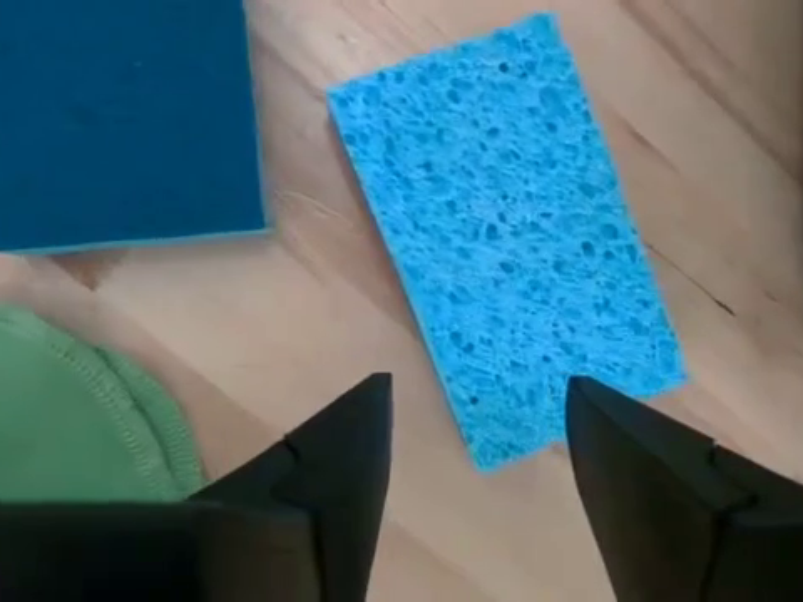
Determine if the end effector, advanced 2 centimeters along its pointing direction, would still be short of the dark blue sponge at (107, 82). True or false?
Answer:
true
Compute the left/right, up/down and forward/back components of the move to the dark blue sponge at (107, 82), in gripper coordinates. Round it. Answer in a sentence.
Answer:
Using the gripper's own axes, the move from the fingertips to the dark blue sponge at (107, 82) is 9 centimeters to the left, 6 centimeters up and 4 centimeters forward.
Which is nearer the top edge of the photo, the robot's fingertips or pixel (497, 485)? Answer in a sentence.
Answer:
The robot's fingertips are closer to the top edge than pixel (497, 485).
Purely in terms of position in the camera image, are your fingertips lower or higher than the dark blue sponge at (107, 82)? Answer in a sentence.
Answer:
The fingertips are lower in the camera image.
